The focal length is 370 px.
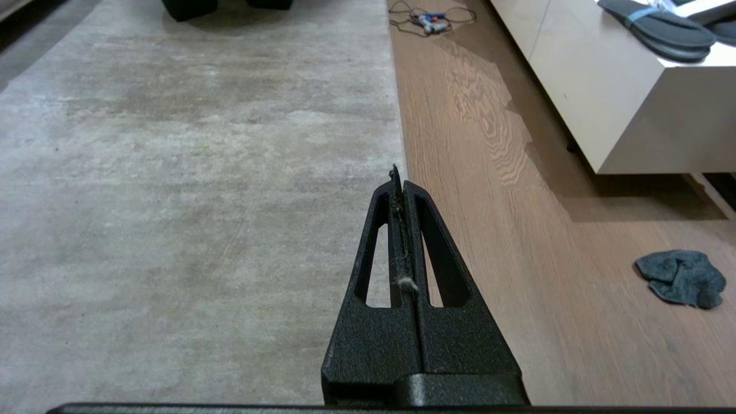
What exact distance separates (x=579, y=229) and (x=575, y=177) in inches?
8.03

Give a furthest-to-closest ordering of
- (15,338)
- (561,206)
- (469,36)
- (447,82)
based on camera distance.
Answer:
(469,36), (447,82), (561,206), (15,338)

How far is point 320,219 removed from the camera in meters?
0.965

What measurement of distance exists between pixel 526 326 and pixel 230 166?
88.0 centimetres

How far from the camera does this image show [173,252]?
895 mm

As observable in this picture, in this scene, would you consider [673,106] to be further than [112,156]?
No

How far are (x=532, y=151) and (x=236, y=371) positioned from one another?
1014mm

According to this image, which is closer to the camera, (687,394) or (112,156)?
(687,394)

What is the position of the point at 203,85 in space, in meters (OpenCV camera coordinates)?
(-0.603, -0.457, 1.351)

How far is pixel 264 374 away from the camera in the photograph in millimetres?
716

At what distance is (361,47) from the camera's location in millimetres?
1556

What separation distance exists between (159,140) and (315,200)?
563 mm

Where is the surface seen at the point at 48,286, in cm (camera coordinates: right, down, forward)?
(-72.5, 17.2, 83.1)

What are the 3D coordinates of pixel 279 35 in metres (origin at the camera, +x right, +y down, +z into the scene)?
(-0.389, -0.756, 1.604)

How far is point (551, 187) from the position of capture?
1.057 metres

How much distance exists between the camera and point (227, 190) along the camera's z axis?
1.025 m

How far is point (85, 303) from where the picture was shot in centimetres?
80.7

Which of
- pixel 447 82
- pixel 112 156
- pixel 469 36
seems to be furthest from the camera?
pixel 469 36

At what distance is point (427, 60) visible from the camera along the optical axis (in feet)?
4.941

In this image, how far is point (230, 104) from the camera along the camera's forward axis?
1.278 m

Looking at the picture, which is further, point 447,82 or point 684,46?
point 447,82

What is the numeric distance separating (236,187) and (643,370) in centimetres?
103.6

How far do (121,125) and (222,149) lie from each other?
374mm
